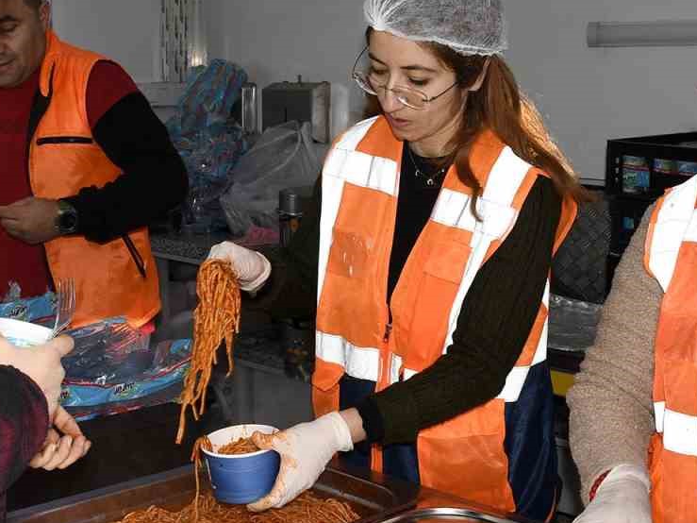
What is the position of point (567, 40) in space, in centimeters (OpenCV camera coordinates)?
(92, -93, 488)

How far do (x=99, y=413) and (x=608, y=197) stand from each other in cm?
202

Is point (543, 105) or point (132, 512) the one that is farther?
point (543, 105)

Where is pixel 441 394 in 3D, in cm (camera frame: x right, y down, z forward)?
(19, 28, 244)

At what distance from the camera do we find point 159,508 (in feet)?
7.43

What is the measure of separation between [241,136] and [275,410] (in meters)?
1.97

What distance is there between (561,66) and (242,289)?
252cm

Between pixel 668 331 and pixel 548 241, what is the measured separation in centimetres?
40

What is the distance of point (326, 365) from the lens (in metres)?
2.82

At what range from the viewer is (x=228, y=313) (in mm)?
2625

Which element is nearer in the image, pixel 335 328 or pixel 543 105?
pixel 335 328

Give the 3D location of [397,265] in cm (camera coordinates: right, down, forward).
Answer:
(11, 1, 271)

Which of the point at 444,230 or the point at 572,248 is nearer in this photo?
the point at 444,230

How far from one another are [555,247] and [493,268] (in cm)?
20

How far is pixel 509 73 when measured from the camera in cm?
280

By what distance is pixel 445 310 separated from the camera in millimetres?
2596

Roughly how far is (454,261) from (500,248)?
0.11 meters

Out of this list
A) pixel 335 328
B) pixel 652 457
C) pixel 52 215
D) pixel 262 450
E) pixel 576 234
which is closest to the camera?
pixel 262 450

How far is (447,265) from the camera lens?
259 centimetres

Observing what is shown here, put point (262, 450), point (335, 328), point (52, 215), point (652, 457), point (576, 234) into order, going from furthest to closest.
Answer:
1. point (576, 234)
2. point (52, 215)
3. point (335, 328)
4. point (652, 457)
5. point (262, 450)

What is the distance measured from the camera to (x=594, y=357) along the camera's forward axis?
2.39 m

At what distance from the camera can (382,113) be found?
2.92 m

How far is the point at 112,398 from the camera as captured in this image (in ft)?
9.55
